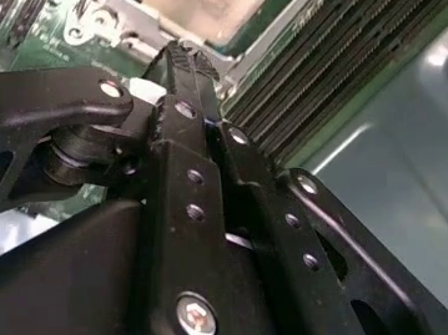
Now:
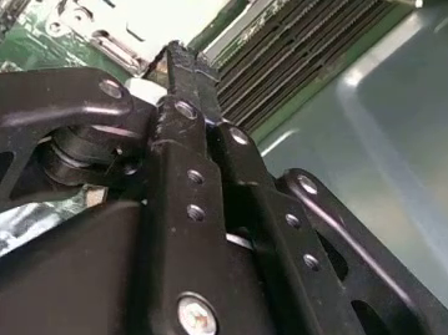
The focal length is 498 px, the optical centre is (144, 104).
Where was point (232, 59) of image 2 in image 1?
[288, 48]
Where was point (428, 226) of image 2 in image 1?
out of view
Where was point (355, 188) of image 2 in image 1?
out of view
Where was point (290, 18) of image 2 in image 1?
out of view
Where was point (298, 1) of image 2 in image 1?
out of view
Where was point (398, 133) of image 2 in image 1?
out of view
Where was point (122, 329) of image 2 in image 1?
on the gripper
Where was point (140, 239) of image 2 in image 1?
on the gripper
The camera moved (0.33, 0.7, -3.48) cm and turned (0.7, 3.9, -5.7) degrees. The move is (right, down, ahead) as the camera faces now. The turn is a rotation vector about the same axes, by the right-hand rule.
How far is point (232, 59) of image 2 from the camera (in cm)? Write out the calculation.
In image 1: (288, 48)
Lens distortion: small
Corrected for the turn = (288, 48) rotated by (-0.7, -3.9, 5.7) degrees = (256, 68)
Disparity in x = 256 - 232 = 24 px
Pixels from centre = 256 - 144 = 112 px
Depth = (focal length * move right - pixels from centre * move ahead) / disparity = (498 * 0.33 - 112 * (-3.48)) / 24 = (164.34 - (-389.76)) / 24 = 554.1 / 24 = 23.1 cm
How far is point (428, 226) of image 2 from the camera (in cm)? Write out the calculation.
In image 1: out of view, so can't triangulate
Depth: about 16.1 cm
